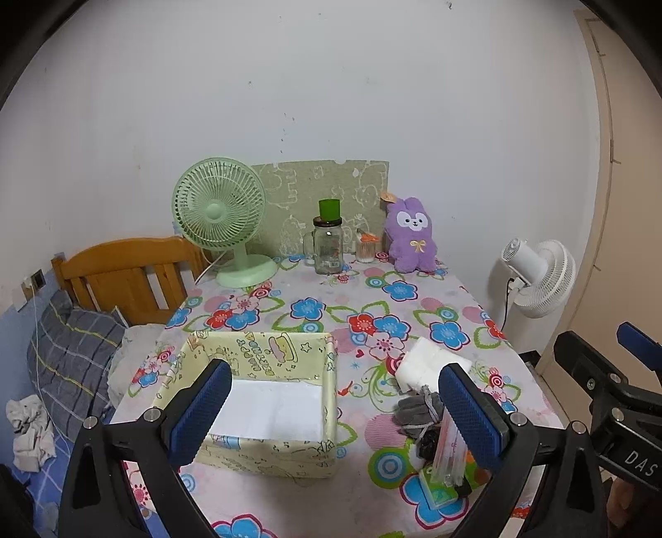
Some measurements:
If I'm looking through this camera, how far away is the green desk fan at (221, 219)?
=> 48.1 cm
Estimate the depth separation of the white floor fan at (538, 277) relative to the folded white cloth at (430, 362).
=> 31.8 cm
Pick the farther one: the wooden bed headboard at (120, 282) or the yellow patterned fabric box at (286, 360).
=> The wooden bed headboard
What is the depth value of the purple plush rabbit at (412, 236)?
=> 63.8 cm
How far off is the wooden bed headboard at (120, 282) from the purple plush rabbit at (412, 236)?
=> 104.5 cm
